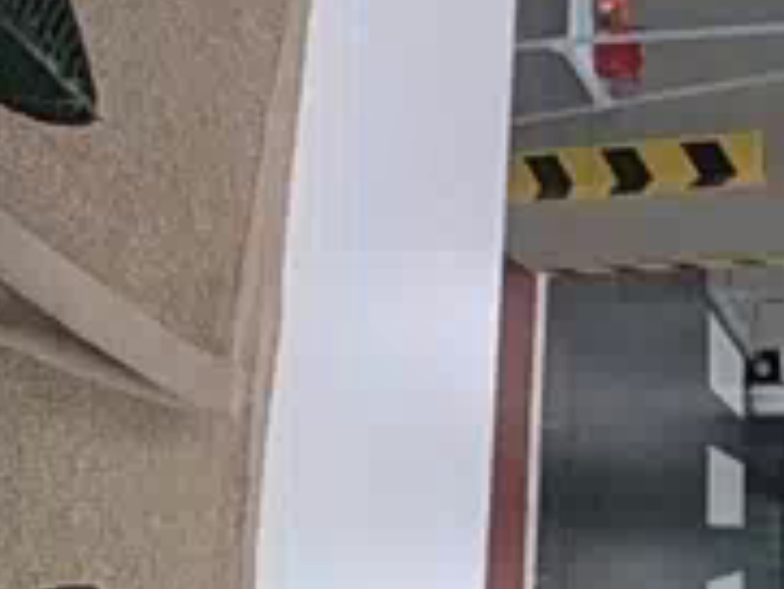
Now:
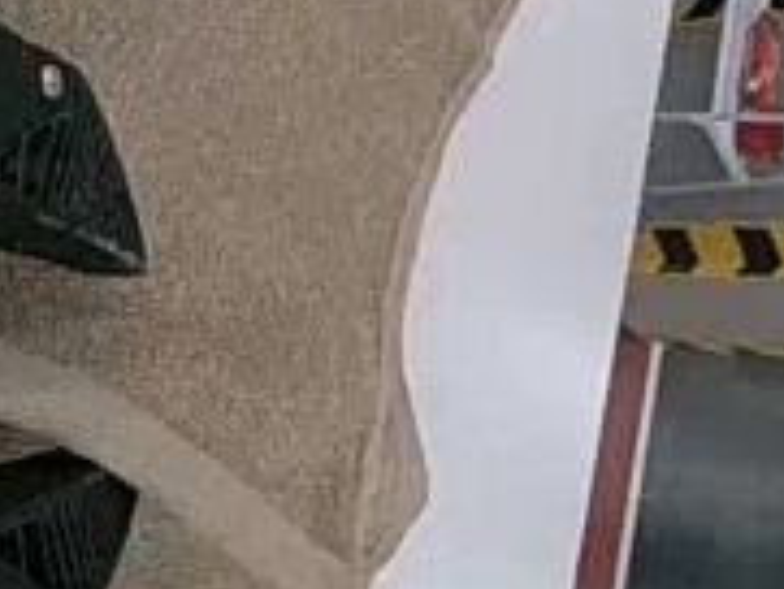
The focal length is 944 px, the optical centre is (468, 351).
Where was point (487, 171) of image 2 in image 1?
[364, 90]
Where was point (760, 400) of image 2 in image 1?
[645, 318]
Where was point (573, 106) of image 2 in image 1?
[438, 24]
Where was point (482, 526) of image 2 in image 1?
[400, 427]
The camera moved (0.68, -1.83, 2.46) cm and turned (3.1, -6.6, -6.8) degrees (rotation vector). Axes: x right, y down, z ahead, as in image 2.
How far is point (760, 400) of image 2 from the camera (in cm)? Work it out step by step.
In image 1: (645, 318)
Lens distortion: small
Corrected for the turn = (645, 318) rotated by (-3.1, 6.6, 6.8) degrees = (760, 397)
Shift in y = 397 - 400 = -3 px, too small to triangulate
Estimated depth: about 461.3 cm
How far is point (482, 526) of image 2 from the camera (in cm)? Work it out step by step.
In image 1: (400, 427)
Lens distortion: small
Corrected for the turn = (400, 427) rotated by (-3.1, 6.6, 6.8) degrees = (497, 476)
Shift in y = 476 - 526 = -50 px
Pixels from centre = 476 - 351 = 125 px
Depth = (focal length * move down - pixels from centre * move ahead) / shift = (944 * (-1.83) - 125 * 2.46) / (-50) = (-1727.52 - 307.5) / (-50) = -2035.02 / (-50) = 40.7 cm
